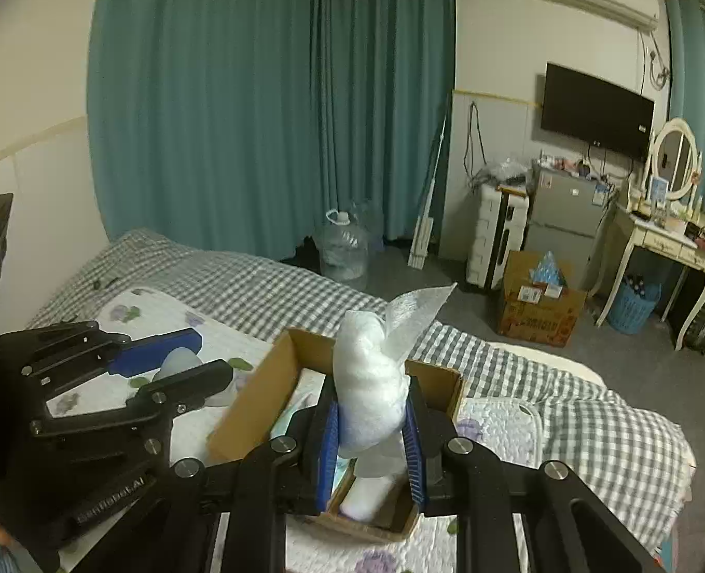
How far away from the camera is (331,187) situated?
2.30 metres

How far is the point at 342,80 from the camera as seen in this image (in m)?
1.89

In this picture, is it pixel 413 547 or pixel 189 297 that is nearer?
pixel 413 547

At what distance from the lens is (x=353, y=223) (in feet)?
5.84

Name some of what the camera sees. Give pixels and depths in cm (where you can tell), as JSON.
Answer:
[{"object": "water jug", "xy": [343, 254]}, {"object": "box", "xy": [251, 414], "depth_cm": 34.4}]

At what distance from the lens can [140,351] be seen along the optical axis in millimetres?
141

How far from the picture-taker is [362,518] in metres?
0.28

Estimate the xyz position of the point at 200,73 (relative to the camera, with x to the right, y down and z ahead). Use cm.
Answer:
(-70.1, -96.5, 109.3)

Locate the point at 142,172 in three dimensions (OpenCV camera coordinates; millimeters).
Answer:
(-855, -467, 1033)

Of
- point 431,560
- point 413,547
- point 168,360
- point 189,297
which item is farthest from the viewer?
point 189,297

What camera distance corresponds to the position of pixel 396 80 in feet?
5.74

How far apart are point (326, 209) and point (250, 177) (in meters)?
0.85

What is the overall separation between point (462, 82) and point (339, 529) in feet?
7.04

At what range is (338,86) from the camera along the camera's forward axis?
6.284 ft

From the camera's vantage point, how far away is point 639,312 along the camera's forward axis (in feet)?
4.26

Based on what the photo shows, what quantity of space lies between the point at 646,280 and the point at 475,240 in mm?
1237

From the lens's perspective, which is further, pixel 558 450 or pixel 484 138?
pixel 484 138

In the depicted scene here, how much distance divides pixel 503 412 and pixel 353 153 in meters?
2.11
